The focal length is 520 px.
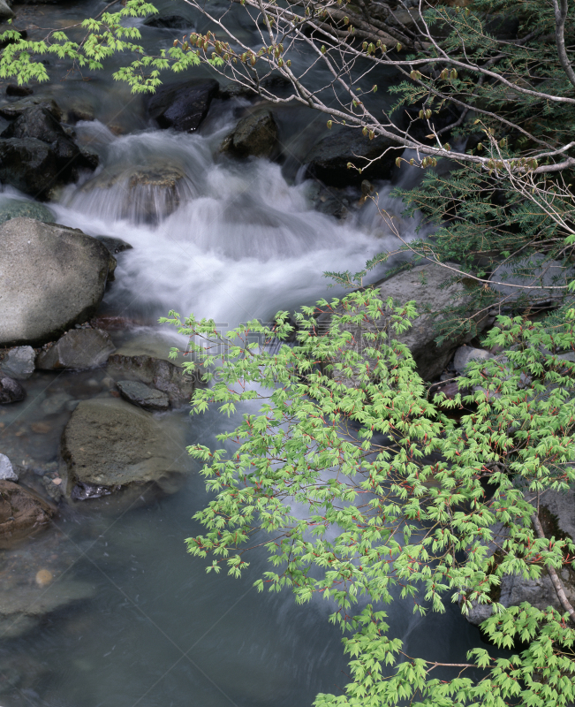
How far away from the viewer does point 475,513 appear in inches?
138

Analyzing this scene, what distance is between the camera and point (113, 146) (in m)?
9.98

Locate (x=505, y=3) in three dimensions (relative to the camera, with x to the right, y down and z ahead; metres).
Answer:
(3.12, -5.01, 7.38)

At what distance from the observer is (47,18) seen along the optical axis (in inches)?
490

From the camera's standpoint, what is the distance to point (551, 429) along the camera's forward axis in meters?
3.79

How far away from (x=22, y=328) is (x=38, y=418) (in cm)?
142

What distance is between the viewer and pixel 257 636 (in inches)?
188

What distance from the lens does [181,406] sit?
22.0 feet

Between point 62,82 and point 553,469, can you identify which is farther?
point 62,82

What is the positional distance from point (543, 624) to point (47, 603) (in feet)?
13.7

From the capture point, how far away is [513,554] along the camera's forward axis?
3449mm

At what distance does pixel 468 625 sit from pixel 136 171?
8683 millimetres

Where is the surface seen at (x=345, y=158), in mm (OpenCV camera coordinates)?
(1065, -3559, 9422)

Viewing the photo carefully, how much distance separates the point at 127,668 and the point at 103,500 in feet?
5.45

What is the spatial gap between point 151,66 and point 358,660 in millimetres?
12243

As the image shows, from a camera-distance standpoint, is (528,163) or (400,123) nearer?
(528,163)

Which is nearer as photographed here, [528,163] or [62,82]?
[528,163]

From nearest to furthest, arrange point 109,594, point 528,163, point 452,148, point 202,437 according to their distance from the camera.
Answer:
point 528,163, point 109,594, point 202,437, point 452,148

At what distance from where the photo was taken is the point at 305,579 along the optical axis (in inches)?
155

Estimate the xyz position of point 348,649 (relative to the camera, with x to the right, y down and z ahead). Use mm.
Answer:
(427, 2075, 3609)

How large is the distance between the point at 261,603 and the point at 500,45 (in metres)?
8.72

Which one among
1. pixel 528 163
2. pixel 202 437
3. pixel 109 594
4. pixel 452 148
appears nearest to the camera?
pixel 528 163

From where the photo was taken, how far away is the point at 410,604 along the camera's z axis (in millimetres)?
5113
